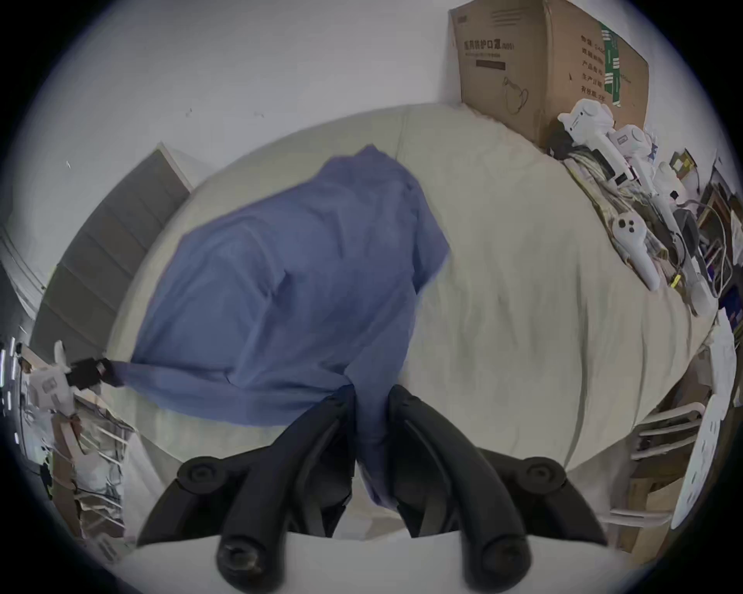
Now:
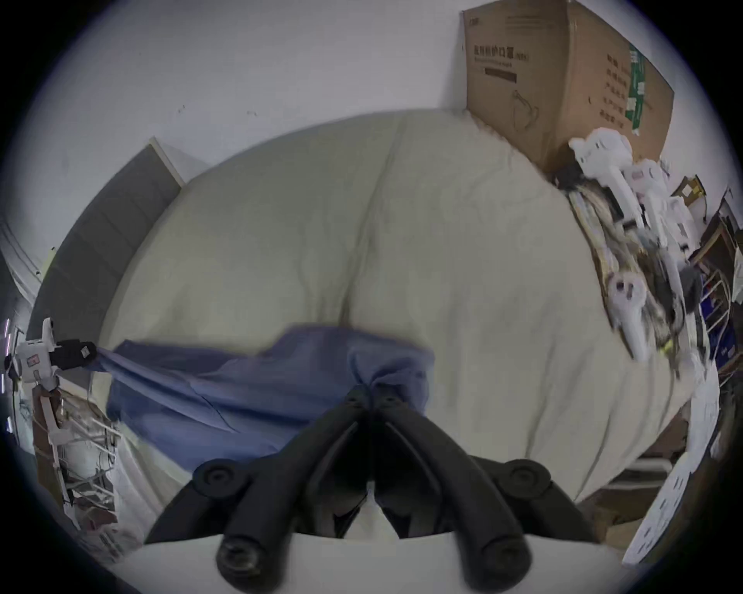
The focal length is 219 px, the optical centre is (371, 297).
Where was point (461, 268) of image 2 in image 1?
[481, 213]
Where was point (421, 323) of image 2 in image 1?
[455, 255]
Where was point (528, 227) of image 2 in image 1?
[532, 185]
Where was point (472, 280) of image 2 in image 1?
[493, 222]
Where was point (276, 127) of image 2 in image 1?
[282, 128]
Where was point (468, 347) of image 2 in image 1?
[502, 272]
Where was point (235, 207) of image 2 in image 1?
[254, 193]
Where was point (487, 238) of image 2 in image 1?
[499, 192]
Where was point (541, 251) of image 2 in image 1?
[548, 201]
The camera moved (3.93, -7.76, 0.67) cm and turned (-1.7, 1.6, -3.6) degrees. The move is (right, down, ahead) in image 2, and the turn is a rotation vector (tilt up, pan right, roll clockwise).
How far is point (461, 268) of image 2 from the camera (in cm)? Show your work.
Same point in image 1: (481, 213)
Lens distortion: too large to triangulate
Depth by eye ~ 26.1 cm
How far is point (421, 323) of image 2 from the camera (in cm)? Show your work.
Same point in image 1: (455, 255)
Lens distortion: small
Corrected for the turn = (455, 255) rotated by (1.7, -1.6, 3.6) degrees = (451, 254)
Shift in y = 254 - 323 = -69 px
Pixels from centre = 254 - 297 = -43 px
Depth = (focal length * move down - pixels from centre * move ahead) / shift = (219 * (-7.76) - (-43) * 0.67) / (-69) = (-1699.44 - (-28.81)) / (-69) = -1670.63 / (-69) = 24.2 cm
